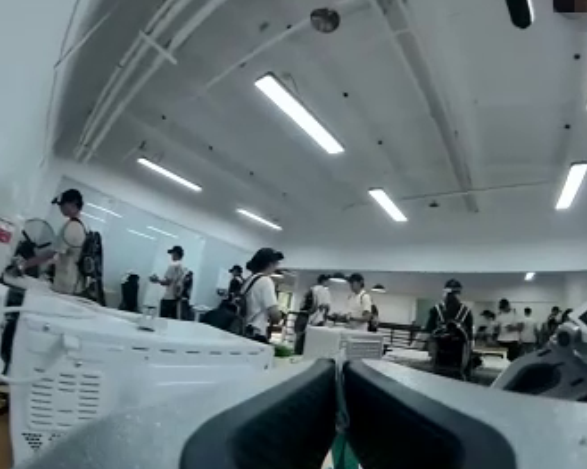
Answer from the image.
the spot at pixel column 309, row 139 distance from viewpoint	4.23m.
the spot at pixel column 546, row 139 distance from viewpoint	2.45m.
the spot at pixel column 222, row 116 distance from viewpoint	4.15m.
